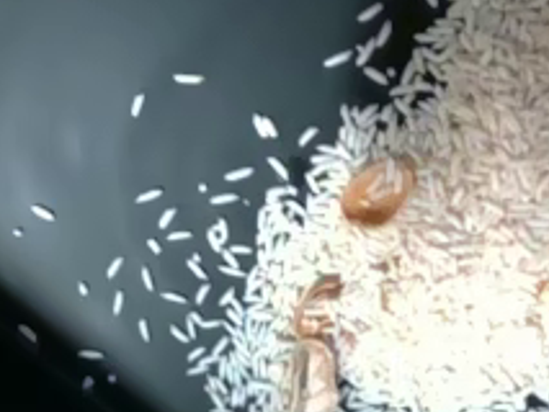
**What's the camera's distance to the spot at pixel (498, 122)? A rough figure will do.**
Somewhere near 200 mm.

**What's the camera's distance to the spot at pixel (488, 235)? A rough figure will do.**
Somewhere near 205 mm.

**What's the camera's distance to the spot at pixel (331, 171)? A rough figure will do.**
Somewhere near 208 mm.

